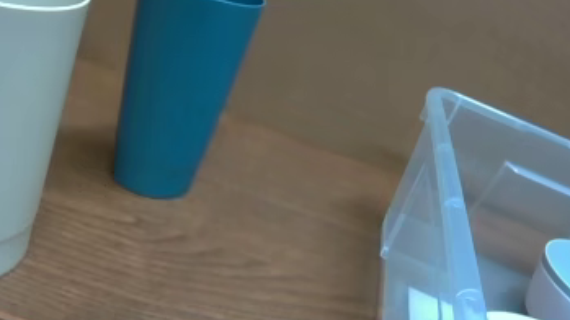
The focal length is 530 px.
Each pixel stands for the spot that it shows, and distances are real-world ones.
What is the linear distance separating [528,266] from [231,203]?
301 mm

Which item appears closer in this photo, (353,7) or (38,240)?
(38,240)

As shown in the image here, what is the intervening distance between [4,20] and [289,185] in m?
0.337

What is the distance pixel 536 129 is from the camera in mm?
476

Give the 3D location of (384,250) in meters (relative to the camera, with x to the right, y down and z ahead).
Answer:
(0.083, 0.076, 0.443)

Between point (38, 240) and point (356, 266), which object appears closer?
point (38, 240)

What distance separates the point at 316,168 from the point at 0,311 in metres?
0.353

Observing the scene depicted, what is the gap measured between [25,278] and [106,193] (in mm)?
109

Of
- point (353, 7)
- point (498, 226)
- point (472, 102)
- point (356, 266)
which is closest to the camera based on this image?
point (356, 266)

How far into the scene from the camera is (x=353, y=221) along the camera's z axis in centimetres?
49.7

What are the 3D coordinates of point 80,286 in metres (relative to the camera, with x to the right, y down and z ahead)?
(-0.123, 0.076, 0.312)

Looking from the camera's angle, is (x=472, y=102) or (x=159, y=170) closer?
(x=159, y=170)

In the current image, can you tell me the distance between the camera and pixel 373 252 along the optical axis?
0.463 meters

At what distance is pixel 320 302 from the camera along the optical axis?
37.9 centimetres

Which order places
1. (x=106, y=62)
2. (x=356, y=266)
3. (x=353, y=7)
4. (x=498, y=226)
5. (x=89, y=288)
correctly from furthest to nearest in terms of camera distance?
(x=106, y=62)
(x=353, y=7)
(x=498, y=226)
(x=356, y=266)
(x=89, y=288)

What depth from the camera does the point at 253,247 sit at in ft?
1.338

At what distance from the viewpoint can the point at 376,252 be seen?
1.526ft

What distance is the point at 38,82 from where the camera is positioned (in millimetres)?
238

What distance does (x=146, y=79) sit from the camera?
37.1cm

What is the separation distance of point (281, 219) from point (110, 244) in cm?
15.5

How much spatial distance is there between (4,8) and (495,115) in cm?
39.6

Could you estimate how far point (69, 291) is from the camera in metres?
0.306

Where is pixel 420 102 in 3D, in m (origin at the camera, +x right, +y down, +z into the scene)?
(0.150, -0.064, 0.596)
